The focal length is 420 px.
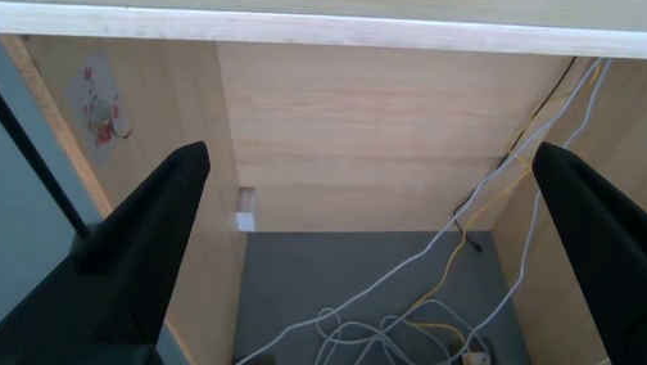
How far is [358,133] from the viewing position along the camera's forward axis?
945mm

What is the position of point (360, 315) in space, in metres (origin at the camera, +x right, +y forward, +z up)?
(0.094, 1.093, -0.344)

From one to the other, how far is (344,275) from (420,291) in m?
0.21

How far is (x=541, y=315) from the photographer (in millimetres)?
989

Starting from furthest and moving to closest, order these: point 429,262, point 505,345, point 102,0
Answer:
1. point 429,262
2. point 505,345
3. point 102,0

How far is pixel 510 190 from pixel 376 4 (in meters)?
0.98

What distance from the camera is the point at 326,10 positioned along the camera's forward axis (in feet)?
0.77

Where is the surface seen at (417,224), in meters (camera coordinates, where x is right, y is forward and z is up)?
(0.275, 1.224, -0.123)

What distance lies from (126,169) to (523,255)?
3.204 ft

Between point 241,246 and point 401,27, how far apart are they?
0.96m

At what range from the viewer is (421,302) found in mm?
1112

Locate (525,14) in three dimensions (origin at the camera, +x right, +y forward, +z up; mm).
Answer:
(123, 248, 102)

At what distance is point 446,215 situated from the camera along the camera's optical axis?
1.19 metres

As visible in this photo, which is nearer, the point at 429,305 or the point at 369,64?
the point at 369,64

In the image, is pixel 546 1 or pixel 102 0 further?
pixel 546 1

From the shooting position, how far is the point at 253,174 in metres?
1.04

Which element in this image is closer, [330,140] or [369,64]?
[369,64]

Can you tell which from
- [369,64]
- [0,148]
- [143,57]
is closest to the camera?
[143,57]

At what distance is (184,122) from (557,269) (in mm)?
836

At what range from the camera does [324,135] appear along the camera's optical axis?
3.111ft

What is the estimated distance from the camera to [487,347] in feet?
3.46

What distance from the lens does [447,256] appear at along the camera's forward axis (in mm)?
1193

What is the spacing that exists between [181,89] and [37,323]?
54.8 centimetres
